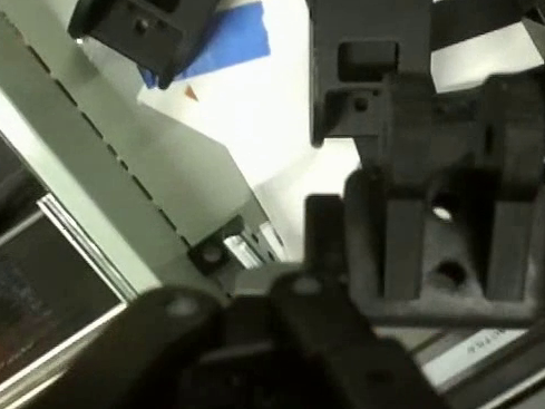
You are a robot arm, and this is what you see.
Along the camera's viewing axis, point 10,115 is 0.305 meters out.
The direct distance between point 308,214 and point 437,56 works out to 0.214 meters.
Point 308,214 has a depth from the camera of 0.156 meters.
